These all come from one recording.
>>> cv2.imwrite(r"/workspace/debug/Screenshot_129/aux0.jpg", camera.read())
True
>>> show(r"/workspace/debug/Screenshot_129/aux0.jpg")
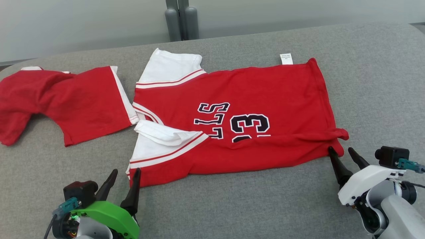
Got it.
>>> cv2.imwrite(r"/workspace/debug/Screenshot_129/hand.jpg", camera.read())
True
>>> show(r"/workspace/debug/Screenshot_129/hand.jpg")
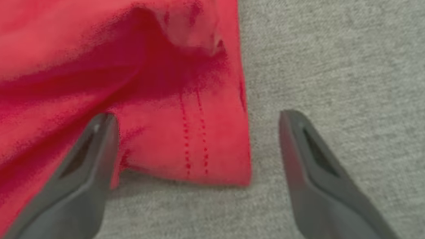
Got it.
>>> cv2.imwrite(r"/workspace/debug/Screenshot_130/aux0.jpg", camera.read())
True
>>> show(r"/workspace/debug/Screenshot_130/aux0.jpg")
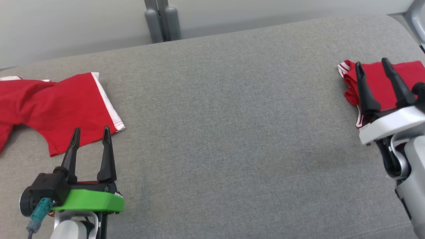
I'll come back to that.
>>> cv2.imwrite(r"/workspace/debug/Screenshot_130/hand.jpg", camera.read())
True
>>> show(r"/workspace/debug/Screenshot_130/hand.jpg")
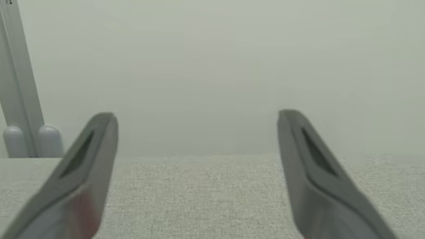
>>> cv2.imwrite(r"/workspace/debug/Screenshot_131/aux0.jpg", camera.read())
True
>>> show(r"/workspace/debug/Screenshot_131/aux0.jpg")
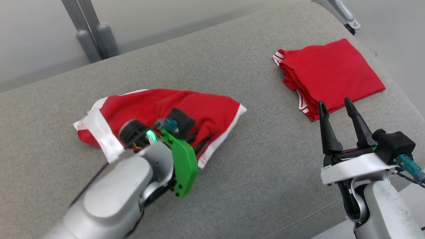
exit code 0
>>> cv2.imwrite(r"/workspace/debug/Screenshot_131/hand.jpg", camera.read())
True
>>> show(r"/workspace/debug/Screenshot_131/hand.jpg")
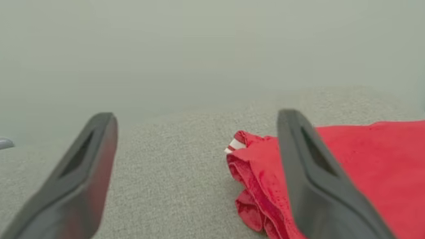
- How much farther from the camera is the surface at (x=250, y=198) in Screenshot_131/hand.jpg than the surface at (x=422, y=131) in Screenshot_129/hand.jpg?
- 20.1 centimetres
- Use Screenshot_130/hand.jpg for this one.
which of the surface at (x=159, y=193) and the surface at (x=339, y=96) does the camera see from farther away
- the surface at (x=339, y=96)
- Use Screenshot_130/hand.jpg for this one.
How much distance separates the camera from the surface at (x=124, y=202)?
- 37.1 centimetres
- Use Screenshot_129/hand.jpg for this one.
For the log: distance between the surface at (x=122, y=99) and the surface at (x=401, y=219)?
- 8.8 centimetres
